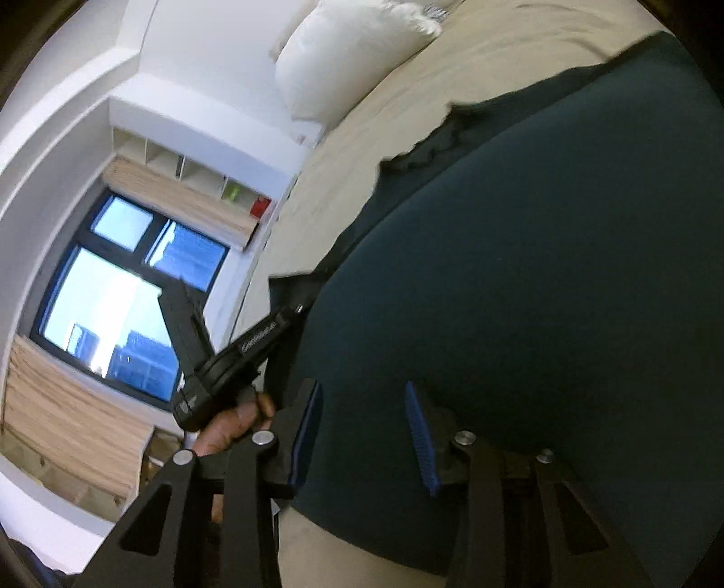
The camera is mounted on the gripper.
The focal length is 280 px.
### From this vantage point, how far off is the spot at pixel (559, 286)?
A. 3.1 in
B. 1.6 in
A.

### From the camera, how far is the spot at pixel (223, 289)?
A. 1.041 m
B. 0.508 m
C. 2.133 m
C.

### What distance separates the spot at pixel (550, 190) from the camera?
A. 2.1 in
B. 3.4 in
B.

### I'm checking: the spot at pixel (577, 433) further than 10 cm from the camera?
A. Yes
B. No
B.

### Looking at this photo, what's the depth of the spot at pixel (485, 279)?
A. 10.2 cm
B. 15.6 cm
A.

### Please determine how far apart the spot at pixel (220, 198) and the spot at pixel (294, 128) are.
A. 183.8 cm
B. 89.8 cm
B.

